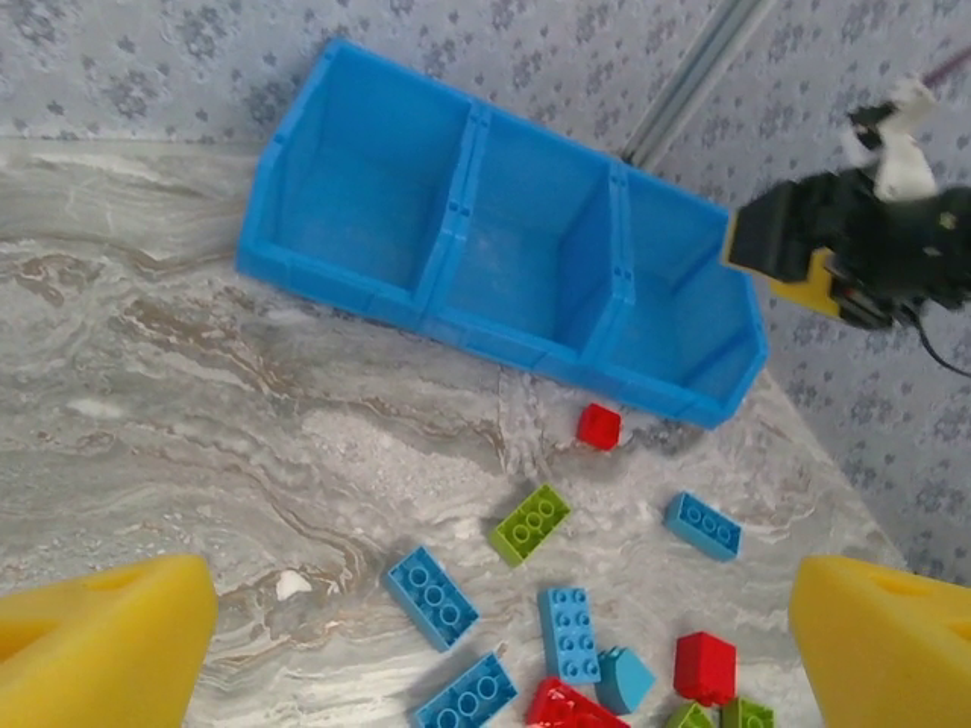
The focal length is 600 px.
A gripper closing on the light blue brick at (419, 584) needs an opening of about 0.036 metres.
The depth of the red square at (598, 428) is 0.535 metres.
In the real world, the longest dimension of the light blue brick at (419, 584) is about 0.064 metres.
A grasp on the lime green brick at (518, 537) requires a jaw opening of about 0.032 metres.
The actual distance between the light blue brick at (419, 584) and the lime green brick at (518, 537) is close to 0.086 metres.
